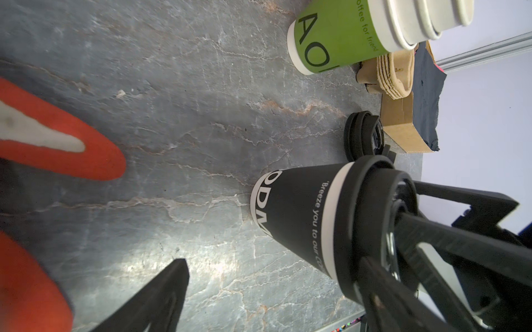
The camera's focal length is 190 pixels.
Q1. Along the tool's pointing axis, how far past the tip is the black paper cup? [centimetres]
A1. about 3.5 centimetres

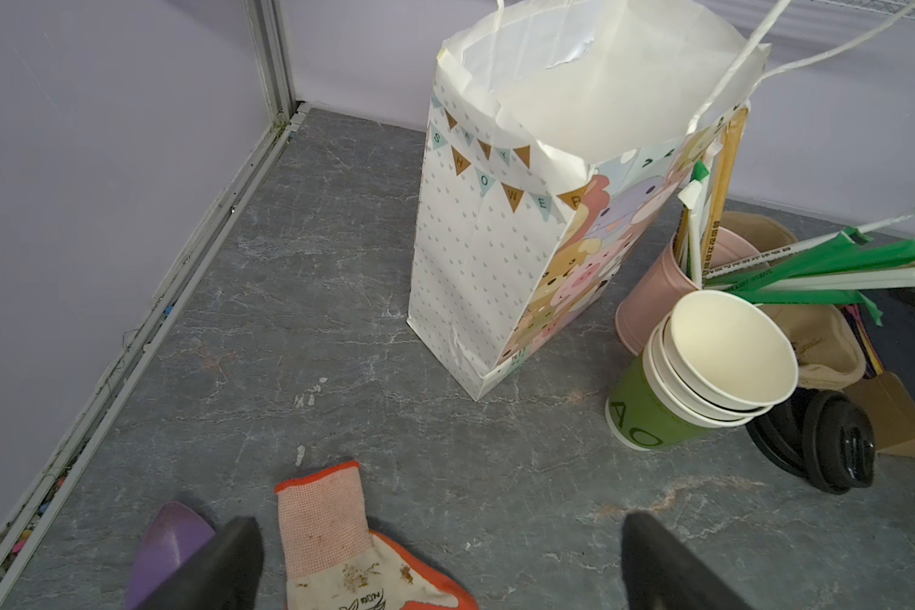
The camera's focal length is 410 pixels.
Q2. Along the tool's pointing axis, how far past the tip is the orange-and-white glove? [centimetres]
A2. about 12.0 centimetres

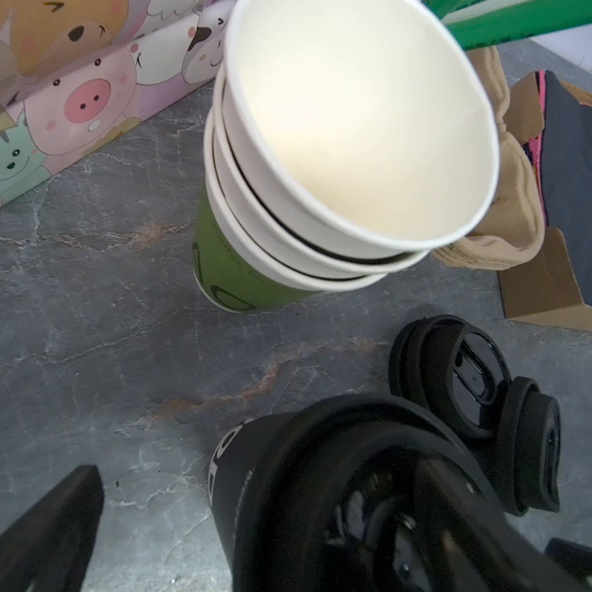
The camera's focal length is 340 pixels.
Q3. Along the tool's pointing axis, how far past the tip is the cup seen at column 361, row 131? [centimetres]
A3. about 7.5 centimetres

